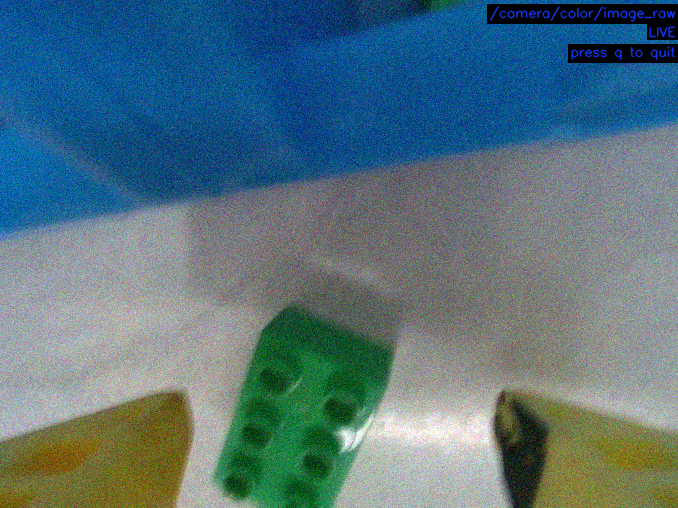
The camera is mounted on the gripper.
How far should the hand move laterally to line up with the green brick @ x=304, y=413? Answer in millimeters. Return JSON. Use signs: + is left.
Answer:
{"left_mm": 9}
